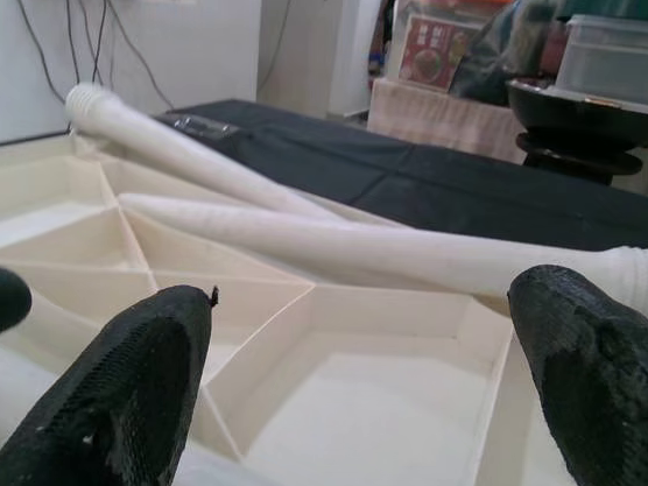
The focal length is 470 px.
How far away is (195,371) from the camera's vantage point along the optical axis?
3.46 inches

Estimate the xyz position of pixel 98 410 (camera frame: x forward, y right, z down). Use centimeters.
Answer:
(6.2, -3.0, 2.2)

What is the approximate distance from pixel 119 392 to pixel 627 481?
71mm

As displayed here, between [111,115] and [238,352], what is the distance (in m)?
0.31

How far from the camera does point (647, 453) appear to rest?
0.06m

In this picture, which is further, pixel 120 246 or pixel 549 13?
pixel 549 13

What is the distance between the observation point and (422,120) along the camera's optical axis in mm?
1449

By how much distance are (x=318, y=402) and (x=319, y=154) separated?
17.78 inches

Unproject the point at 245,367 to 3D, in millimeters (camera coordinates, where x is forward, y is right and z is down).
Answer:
(221, -37, 58)

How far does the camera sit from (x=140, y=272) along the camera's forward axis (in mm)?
261

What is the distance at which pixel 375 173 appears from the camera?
1.954 feet

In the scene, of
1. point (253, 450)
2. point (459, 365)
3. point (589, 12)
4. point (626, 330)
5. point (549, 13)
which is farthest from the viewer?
point (549, 13)

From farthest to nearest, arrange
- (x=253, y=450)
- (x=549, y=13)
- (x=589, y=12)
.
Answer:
1. (x=549, y=13)
2. (x=589, y=12)
3. (x=253, y=450)

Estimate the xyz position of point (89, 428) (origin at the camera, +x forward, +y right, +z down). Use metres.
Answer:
(0.060, -0.030, 0.024)

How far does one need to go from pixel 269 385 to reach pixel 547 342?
0.17 meters

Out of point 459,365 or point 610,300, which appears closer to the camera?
point 610,300

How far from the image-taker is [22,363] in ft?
0.67

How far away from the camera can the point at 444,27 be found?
4.418 ft

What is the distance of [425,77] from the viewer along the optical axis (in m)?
1.42

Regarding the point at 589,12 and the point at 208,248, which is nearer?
the point at 208,248

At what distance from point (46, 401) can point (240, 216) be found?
0.844 ft

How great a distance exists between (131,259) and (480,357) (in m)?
0.23

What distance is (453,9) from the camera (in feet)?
4.37
